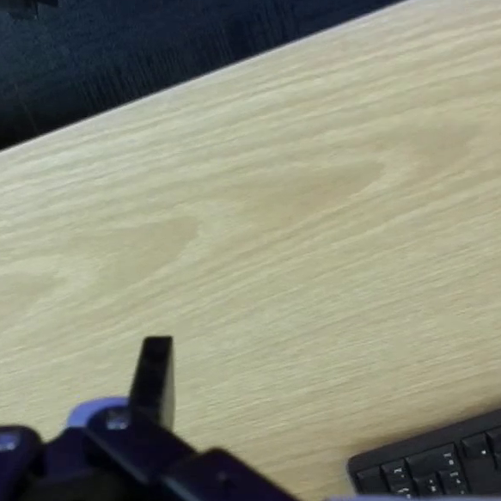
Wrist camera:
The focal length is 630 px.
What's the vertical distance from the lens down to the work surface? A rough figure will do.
41 centimeters
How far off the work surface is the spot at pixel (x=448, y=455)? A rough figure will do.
2 centimeters
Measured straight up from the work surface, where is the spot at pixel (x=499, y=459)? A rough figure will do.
2 centimeters
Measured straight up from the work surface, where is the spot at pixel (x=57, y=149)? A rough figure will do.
0 centimeters
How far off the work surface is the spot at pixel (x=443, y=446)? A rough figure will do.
2 centimeters
